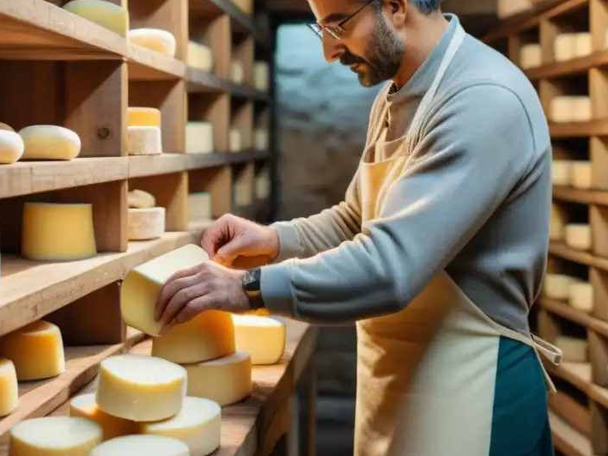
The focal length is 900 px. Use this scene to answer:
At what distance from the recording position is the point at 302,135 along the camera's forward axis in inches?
224

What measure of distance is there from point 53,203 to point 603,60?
237 cm

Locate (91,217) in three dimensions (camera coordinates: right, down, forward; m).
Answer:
(-0.55, -0.03, 2.31)

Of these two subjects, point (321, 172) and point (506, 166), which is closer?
point (506, 166)

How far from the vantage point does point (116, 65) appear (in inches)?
91.9

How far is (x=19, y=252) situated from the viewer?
7.65 ft

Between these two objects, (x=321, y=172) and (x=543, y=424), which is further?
(x=321, y=172)

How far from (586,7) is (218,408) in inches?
121

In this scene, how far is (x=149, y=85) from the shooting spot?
10.3 ft

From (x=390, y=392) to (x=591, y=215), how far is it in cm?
213

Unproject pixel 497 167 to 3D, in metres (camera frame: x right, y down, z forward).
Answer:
(0.38, -0.12, 1.79)

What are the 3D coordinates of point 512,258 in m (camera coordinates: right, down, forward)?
(0.44, 0.06, 1.93)

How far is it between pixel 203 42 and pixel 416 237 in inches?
102

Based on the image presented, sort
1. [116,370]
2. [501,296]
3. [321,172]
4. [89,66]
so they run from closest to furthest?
[116,370]
[501,296]
[89,66]
[321,172]

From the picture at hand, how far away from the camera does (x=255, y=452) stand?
195cm

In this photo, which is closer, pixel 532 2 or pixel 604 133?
pixel 604 133

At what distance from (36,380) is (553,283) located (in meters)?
2.92

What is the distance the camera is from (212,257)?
2.24 metres

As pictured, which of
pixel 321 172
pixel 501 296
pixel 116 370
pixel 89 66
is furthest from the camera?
pixel 321 172

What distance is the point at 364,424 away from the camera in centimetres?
214

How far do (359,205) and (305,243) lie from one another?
19 centimetres

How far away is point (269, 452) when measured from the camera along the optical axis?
2.20 meters

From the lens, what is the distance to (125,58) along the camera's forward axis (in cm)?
233
